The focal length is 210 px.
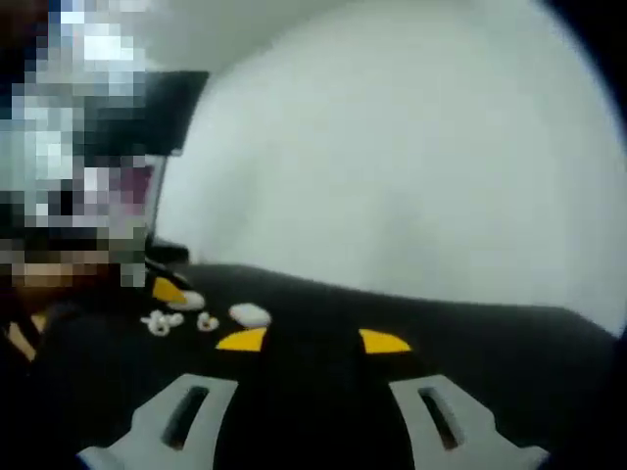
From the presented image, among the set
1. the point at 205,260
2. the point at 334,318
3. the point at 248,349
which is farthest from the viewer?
the point at 205,260

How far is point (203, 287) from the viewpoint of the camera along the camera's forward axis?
408 mm

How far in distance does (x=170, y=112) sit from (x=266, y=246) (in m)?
0.662

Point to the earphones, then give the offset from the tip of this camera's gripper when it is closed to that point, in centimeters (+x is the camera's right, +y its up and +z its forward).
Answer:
(165,321), offset (-18.9, -4.8, 5.9)

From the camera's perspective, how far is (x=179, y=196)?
142.2 cm

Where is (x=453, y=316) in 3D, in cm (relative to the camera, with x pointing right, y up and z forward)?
(27.3, -15.8, 31.6)

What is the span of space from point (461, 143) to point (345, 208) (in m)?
0.423

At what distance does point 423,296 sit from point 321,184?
0.483m

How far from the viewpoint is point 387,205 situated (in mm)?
568

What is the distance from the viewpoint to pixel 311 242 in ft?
2.333

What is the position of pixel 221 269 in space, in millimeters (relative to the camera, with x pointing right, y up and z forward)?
(-318, -118, 668)

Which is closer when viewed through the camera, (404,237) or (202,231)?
(404,237)

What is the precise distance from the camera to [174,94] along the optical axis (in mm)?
498

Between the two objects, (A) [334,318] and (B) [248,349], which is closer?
(B) [248,349]

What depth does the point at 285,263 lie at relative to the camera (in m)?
0.771

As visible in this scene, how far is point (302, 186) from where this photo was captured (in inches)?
29.36

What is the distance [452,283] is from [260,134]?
0.998m

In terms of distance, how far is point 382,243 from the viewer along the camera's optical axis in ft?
1.873
